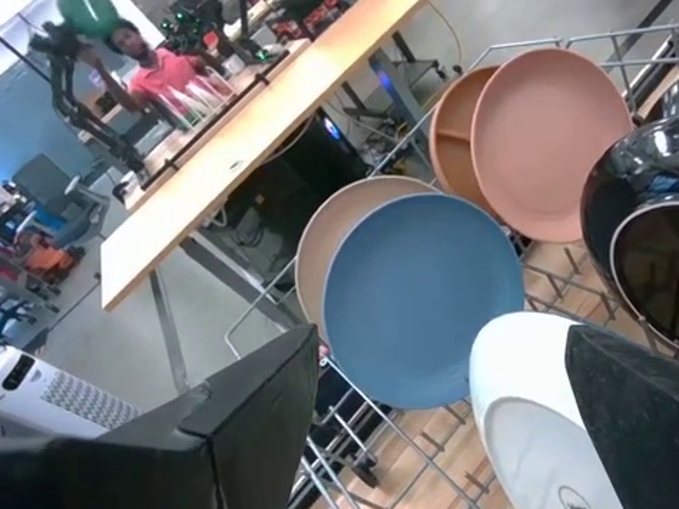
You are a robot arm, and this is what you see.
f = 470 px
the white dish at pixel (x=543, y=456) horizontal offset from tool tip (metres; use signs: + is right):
+0.069
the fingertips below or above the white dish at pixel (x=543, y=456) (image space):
above
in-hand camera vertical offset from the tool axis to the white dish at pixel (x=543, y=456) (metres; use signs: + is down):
+0.137
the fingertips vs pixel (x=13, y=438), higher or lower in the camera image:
higher
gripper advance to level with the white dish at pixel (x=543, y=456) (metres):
0.112
